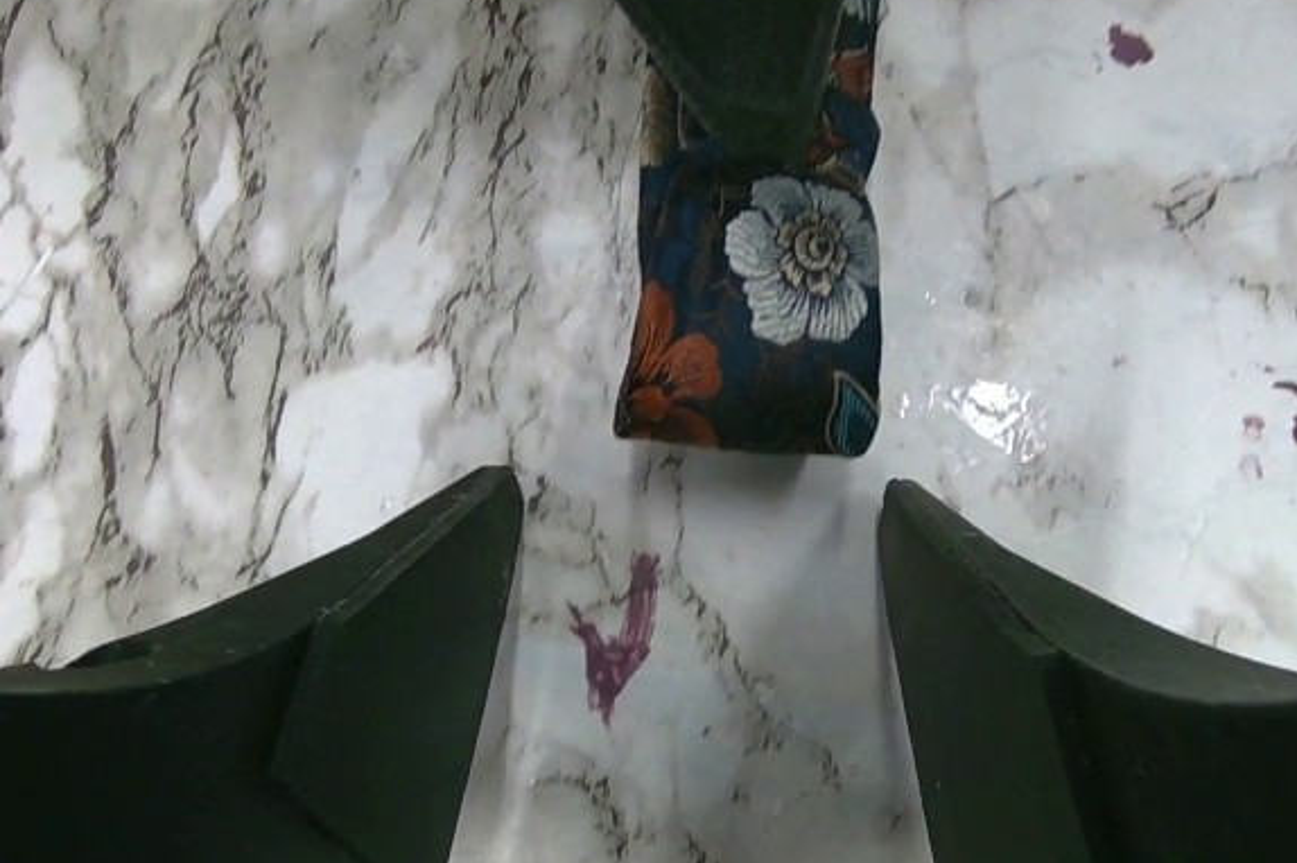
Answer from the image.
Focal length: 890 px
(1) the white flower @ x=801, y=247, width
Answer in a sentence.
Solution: A grasp on the white flower @ x=801, y=247 requires a jaw opening of about 2.0 cm.
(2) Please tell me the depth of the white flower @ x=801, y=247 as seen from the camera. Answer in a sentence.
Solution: The white flower @ x=801, y=247 is at a depth of 12.1 cm.
